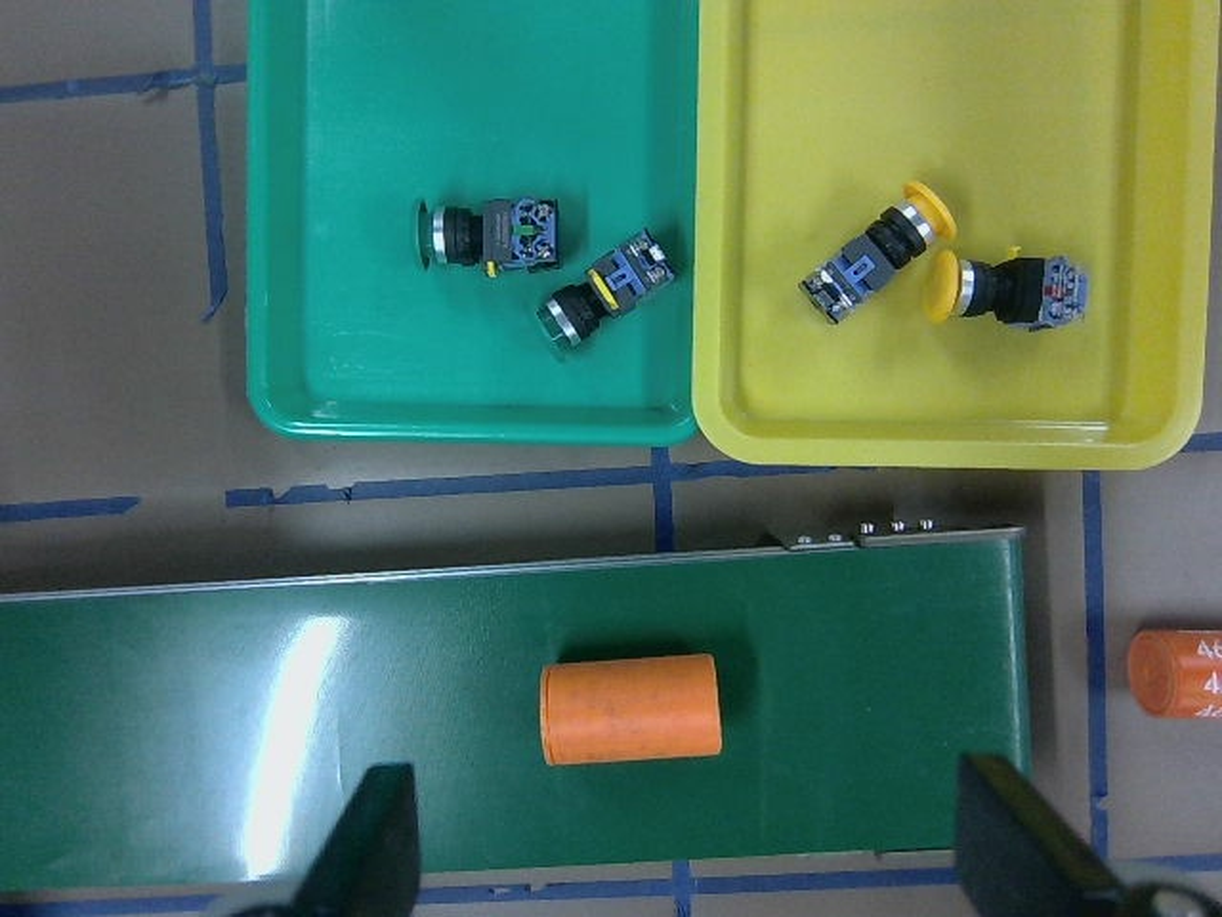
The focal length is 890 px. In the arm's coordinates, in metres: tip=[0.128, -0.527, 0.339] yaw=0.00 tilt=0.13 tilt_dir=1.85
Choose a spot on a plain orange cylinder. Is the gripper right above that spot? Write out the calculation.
Plain orange cylinder: at (621, 707)
Where the gripper would land: (663, 584)
Offset right in the picture ≈ -0.020 m
Offset up in the picture ≈ -0.054 m
Picture right, in the arm's axes = (cos(yaw), sin(yaw)) = (cos(0.00), sin(0.00)) = (1.000, 0.000)
Picture up, in the arm's axes = (-sin(yaw), cos(yaw)) = (0.000, 1.000)
Move = offset right × picture right + offset up × picture up = -0.020 × (1.000, 0.000) + (-0.054) × (0.000, 1.000) = (-0.020, -0.054) m
Target = tip + move = (0.128, -0.527) + (-0.020, -0.054) = (0.108, -0.581) m
Distance to move = √((-0.020)² + (-0.054)²) = 0.058 m
Lined up (within 0.02 m)? 0.058 ≥ 0.02, so no
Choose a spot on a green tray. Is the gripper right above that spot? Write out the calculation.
Green tray: at (388, 106)
Where the gripper would land: (663, 584)
Offset right in the picture ≈ -0.145 m
Offset up in the picture ≈ 0.260 m
Picture right, in the arm's axes = (cos(yaw), sin(yaw)) = (cos(0.00), sin(0.00)) = (1.000, 0.000)
Picture up, in the arm's axes = (-sin(yaw), cos(yaw)) = (0.000, 1.000)
Move = offset right × picture right + offset up × picture up = -0.145 × (1.000, 0.000) + 0.260 × (0.000, 1.000) = (-0.145, 0.260) m
Target = tip + move = (0.128, -0.527) + (-0.145, 0.260) = (-0.017, -0.267) m
Distance to move = √((-0.145)² + 0.260²) = 0.298 m
Lined up (within 0.02 m)? 0.298 ≥ 0.02, so no
